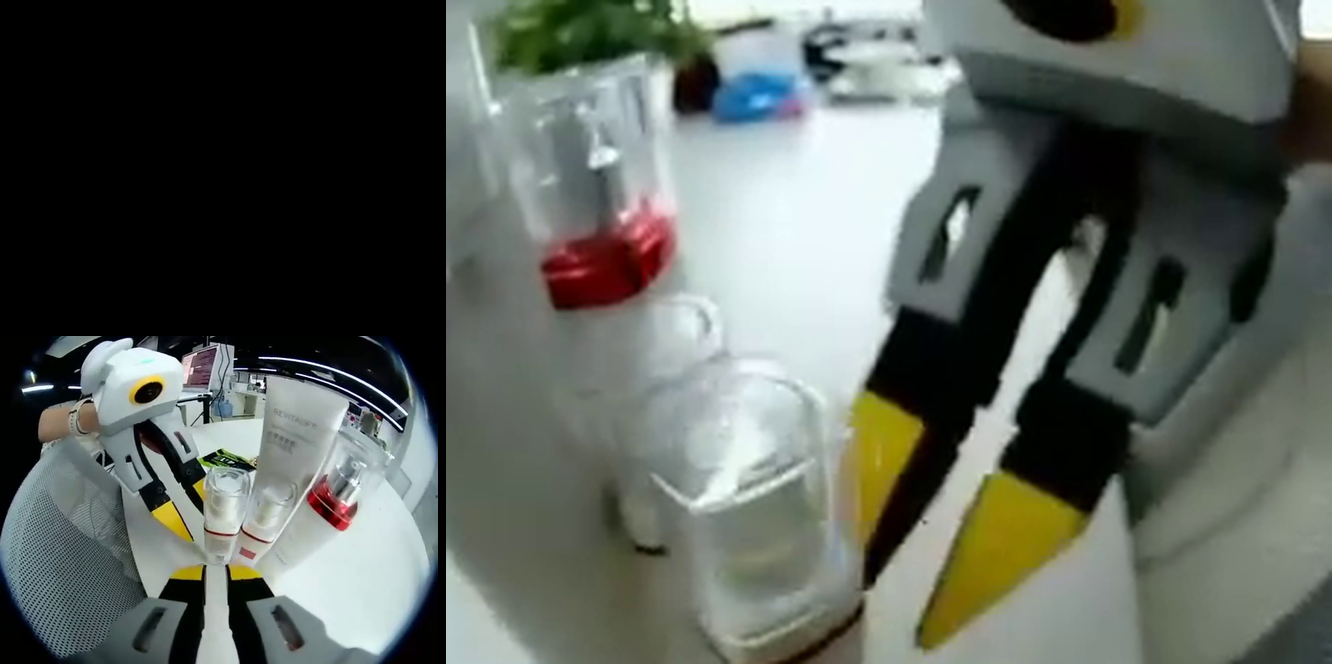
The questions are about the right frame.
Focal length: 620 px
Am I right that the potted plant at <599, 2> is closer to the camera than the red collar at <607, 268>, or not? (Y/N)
N
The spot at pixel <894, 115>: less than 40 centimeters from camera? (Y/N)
N
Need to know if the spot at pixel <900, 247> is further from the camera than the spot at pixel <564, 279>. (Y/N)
Y
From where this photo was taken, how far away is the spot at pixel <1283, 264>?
21.0 centimeters
